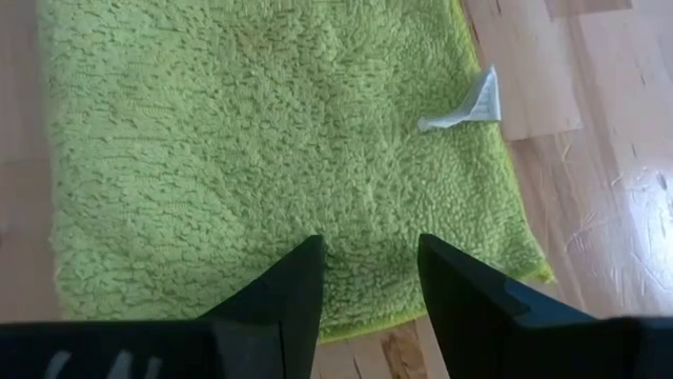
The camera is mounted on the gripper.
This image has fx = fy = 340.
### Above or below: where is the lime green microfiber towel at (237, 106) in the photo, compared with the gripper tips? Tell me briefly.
In the photo, the lime green microfiber towel at (237, 106) is above the gripper tips.

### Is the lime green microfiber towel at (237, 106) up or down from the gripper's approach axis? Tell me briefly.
Go up.

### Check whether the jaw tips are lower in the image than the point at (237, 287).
No.

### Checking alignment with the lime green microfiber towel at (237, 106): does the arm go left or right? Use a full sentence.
The lateral correction needed for the lime green microfiber towel at (237, 106) is to the left.

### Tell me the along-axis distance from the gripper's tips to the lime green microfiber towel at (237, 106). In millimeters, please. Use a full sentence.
For the fingertips to be even with the lime green microfiber towel at (237, 106), the arm must advance 20 millimeters.

